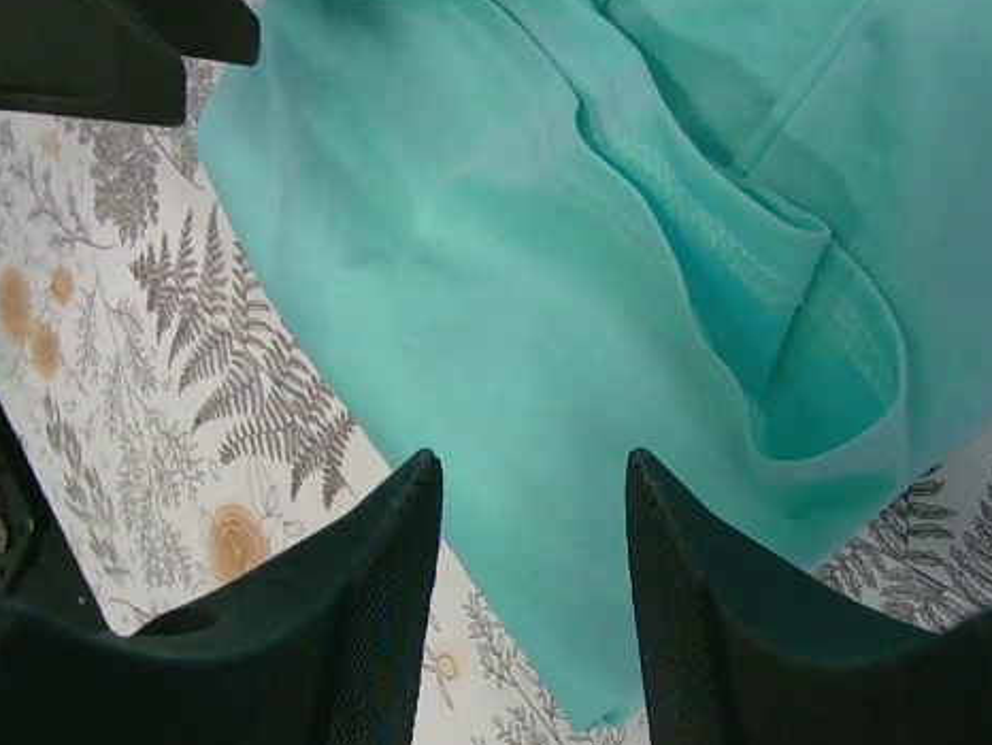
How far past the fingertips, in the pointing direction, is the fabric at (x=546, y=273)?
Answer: ~2.8 in
